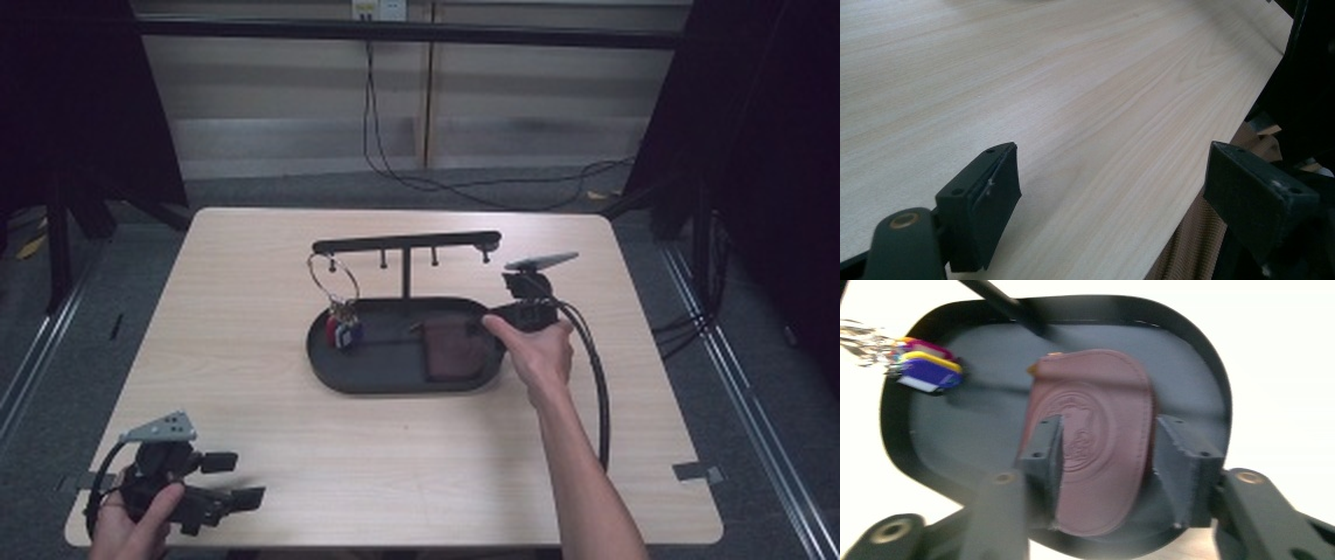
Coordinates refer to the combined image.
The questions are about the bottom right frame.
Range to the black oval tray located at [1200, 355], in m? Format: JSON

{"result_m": 0.148}

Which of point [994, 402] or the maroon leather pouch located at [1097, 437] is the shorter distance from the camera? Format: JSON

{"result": "maroon leather pouch located at [1097, 437]"}

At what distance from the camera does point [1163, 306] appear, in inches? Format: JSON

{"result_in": 5.5}

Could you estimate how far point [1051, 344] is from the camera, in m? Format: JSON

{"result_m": 0.199}

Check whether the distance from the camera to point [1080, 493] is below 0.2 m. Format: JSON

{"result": true}

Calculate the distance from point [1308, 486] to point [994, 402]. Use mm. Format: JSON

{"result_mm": 214}

